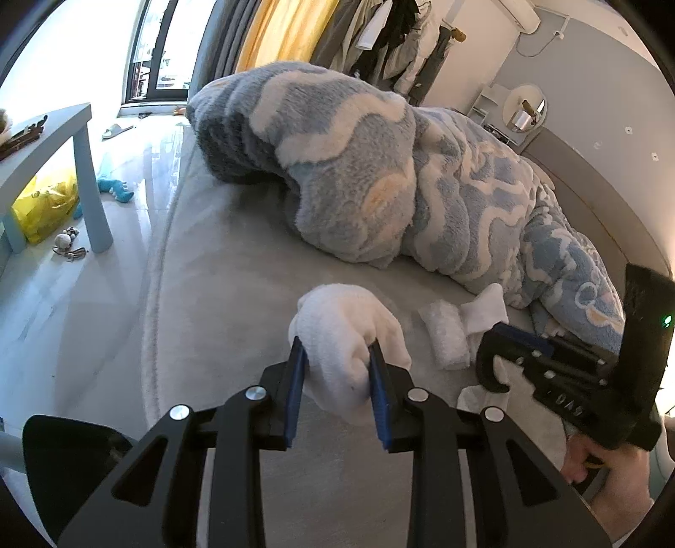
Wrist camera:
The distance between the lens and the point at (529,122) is 130.6 centimeters.
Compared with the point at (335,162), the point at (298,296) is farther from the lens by 4.6 centimeters.
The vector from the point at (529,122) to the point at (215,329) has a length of 232.9 centimeters.
